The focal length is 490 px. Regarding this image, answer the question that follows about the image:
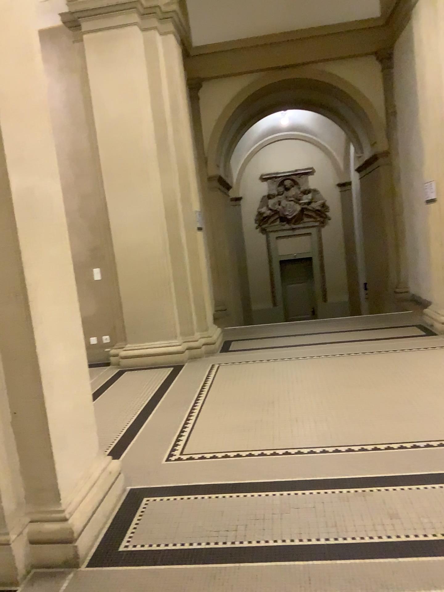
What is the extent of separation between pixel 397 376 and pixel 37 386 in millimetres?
3264

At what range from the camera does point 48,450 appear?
2322mm

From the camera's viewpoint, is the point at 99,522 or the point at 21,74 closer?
the point at 21,74

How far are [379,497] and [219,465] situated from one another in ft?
3.33

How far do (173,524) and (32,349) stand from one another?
1151 mm

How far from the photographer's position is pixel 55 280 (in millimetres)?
2543

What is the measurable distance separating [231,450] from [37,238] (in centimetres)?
190

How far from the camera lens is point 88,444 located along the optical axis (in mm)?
2703

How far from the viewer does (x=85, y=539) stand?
7.64ft

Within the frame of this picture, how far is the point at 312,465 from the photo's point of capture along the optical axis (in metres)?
3.00

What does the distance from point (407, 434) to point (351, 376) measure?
1374 millimetres

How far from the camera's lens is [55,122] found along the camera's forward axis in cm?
263

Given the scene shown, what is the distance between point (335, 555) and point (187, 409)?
2221mm

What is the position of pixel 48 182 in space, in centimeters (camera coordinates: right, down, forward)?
(-86, -53, 244)

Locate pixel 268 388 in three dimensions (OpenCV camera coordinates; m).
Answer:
(0.44, 0.92, 4.59)

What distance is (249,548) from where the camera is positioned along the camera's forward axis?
228 cm

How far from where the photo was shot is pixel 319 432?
136 inches

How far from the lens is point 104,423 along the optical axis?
4.09 meters

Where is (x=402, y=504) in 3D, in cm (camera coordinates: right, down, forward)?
(91, 108, 247)
